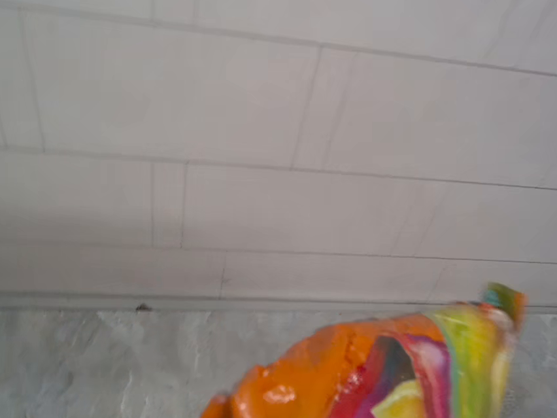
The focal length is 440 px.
Operator: Of the spot at (61, 65) and the spot at (211, 342), which has the smaller depth? Reply in plain English.
Robot: Looking at the spot at (61, 65) and the spot at (211, 342), what sits nearer the lens is the spot at (61, 65).
Operator: Of the spot at (231, 37) and the spot at (330, 222), which has the smaller depth? Reply in plain English.
Robot: Looking at the spot at (231, 37) and the spot at (330, 222), what sits nearer the lens is the spot at (231, 37).
Operator: Of the spot at (241, 104) and the spot at (262, 262), which has the smaller depth? Reply in plain English.
Robot: Looking at the spot at (241, 104) and the spot at (262, 262), what sits nearer the lens is the spot at (241, 104).
Operator: What's the depth of the spot at (216, 63) in this frame? Reply in plain English.
Robot: The scene depth at the spot at (216, 63) is 44.7 centimetres.
